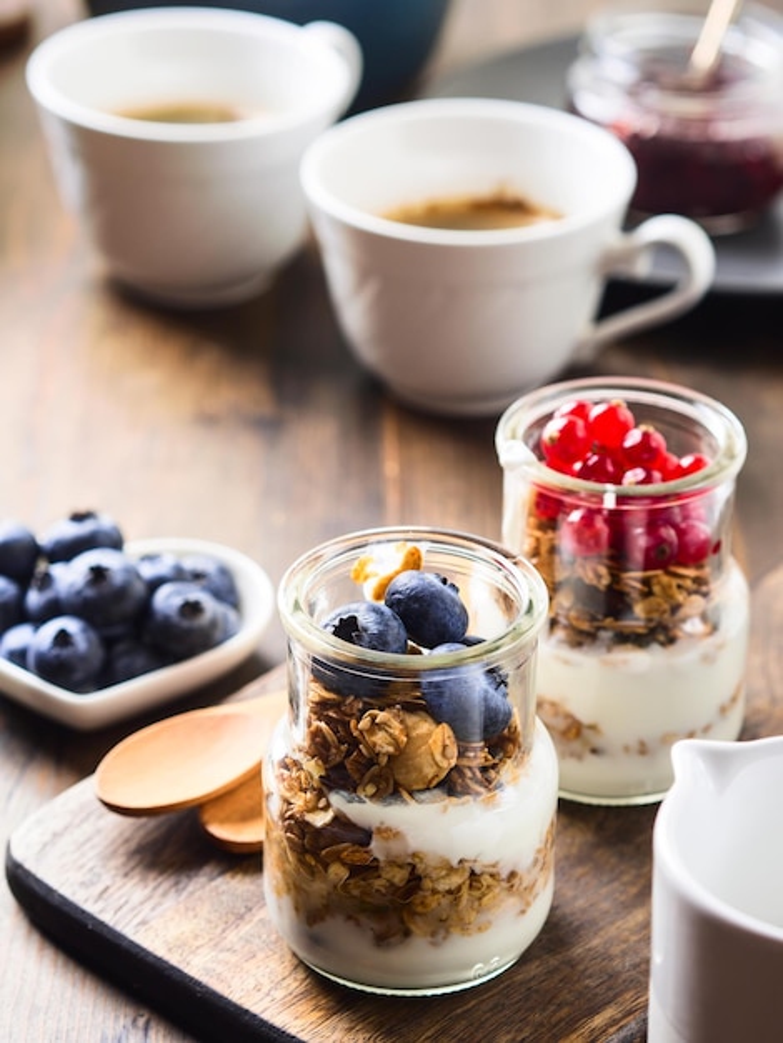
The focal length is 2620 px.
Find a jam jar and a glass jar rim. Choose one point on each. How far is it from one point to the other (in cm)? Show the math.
Jam jar: pixel (410, 762), depth ~ 53.0 cm
Glass jar rim: pixel (412, 662), depth ~ 52.7 cm
Gap across the image ~ 2.0 cm
Depth gap = 53.0 - 52.7 = 0.3 cm
Total distance = sqrt(gap across the image**2 + depth gap**2) = sqrt(2.0**2 + 0.3**2) = 2.0 cm
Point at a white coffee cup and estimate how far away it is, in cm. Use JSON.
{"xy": [495, 275], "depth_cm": 76.2}
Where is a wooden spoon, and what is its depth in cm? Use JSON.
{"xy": [189, 757], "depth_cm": 61.7}
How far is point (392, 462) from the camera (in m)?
0.781
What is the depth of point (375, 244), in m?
0.761
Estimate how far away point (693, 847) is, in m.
0.520
